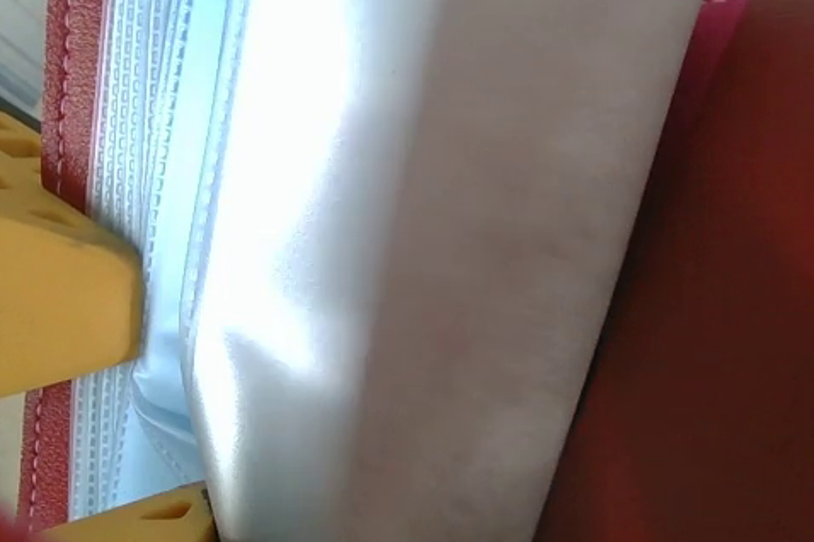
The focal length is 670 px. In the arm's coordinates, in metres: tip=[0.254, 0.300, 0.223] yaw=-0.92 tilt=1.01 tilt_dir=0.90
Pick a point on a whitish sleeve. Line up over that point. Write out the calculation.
Whitish sleeve: at (429, 290)
Going straight down, the gripper lands at: (395, 508)
Offset right in the picture ≈ 0.017 m
Offset up in the picture ≈ 0.014 m
Picture right, in the arm's axes = (cos(yaw), sin(yaw)) = (cos(-0.92), sin(-0.92)) = (0.606, -0.796)
Picture up, in the arm's axes = (-sin(yaw), cos(yaw)) = (0.796, 0.606)
Move = offset right × picture right + offset up × picture up = 0.017 × (0.606, -0.796) + 0.014 × (0.796, 0.606) = (0.021, -0.005) m
New position = tip + move = (0.254, 0.300) + (0.021, -0.005) = (0.275, 0.295) m
Distance to move = √(0.021² + (-0.005)²) = 0.022 m
Lined up before moving (within 0.02 m)? 0.022 ≥ 0.02, so no
